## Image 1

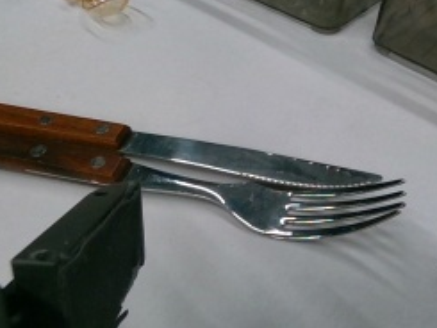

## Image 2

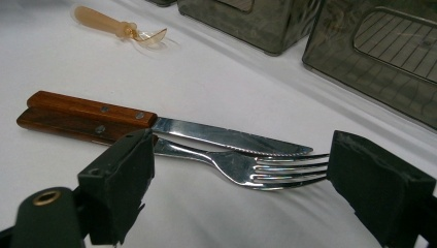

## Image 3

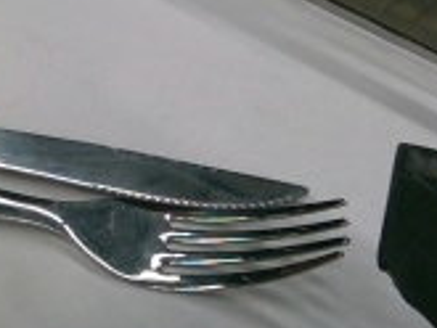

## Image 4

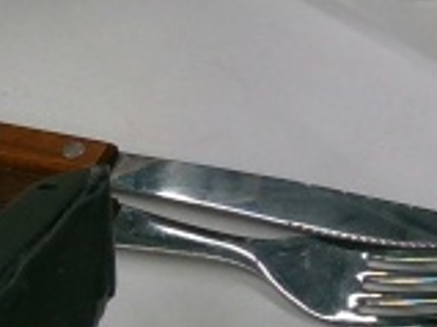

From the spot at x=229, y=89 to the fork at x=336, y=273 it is 7.6 cm.
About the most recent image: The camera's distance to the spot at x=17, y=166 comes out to 16.7 cm.
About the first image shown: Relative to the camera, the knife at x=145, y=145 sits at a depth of 16.6 cm.
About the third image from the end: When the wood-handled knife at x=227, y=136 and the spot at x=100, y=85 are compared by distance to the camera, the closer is the wood-handled knife at x=227, y=136.
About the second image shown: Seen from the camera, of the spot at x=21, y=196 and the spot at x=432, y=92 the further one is the spot at x=432, y=92.
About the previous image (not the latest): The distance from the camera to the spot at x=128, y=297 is 13.4 cm.
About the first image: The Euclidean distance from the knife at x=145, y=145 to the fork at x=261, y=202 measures 5.6 cm.
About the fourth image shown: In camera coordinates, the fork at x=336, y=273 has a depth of 14.1 cm.
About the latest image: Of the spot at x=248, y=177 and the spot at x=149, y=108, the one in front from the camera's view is the spot at x=248, y=177.
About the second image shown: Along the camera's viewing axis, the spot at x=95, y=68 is 20.4 cm out.
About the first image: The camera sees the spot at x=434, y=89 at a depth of 18.5 cm.
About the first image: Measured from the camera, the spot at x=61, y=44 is 23.4 cm away.
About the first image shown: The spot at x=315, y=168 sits 15.3 cm from the camera.
